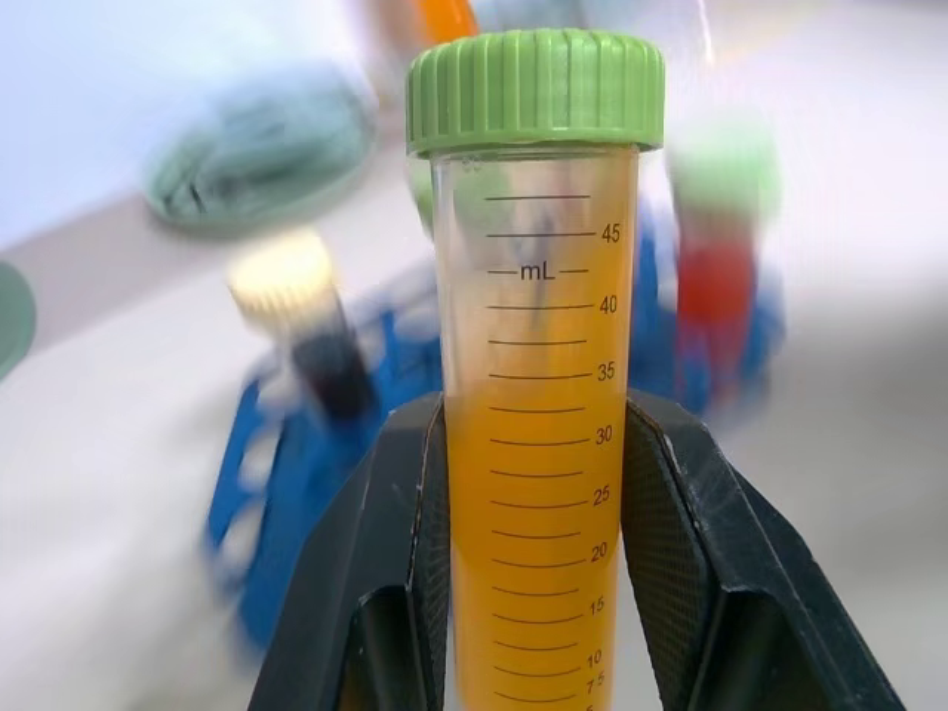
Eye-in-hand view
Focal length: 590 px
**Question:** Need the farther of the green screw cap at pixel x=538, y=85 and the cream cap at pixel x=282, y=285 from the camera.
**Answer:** The cream cap

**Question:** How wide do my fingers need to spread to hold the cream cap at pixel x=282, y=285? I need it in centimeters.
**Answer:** 3.1 cm

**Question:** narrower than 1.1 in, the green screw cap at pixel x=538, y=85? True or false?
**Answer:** True

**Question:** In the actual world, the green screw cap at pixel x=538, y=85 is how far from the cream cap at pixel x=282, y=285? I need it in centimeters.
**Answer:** 13.3 cm

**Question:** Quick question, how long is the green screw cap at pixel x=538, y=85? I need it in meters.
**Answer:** 0.033 m

